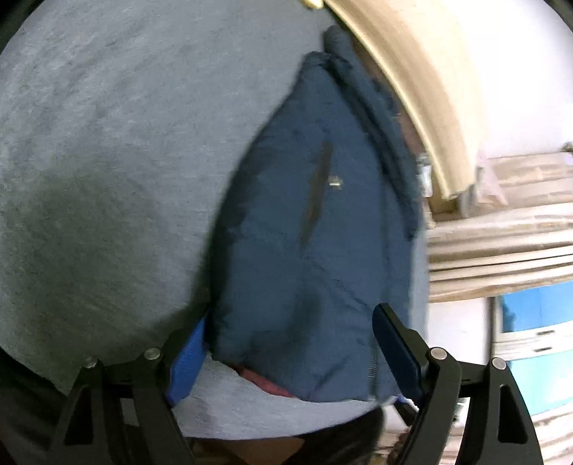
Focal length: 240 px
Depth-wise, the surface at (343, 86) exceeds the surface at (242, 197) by 14.3 centimetres.
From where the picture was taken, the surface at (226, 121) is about 15.6 centimetres away.
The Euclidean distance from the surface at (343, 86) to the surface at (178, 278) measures 32.2 centimetres.
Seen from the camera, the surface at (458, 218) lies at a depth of 155.5 centimetres.
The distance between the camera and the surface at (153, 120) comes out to 11.1 centimetres.
